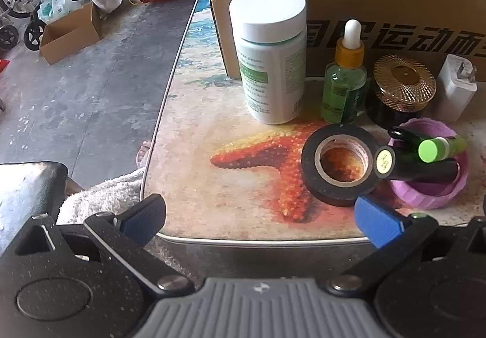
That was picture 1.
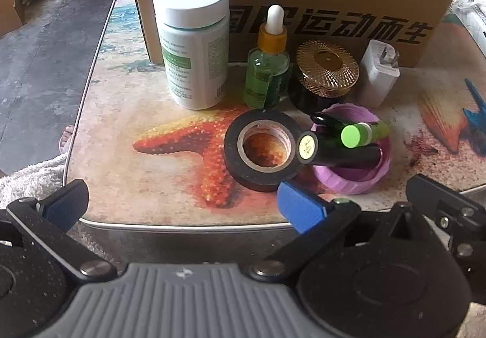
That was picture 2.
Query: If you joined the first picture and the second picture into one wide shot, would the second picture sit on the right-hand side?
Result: Yes.
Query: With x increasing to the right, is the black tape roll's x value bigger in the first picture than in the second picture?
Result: Yes.
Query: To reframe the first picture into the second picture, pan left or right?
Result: Right.
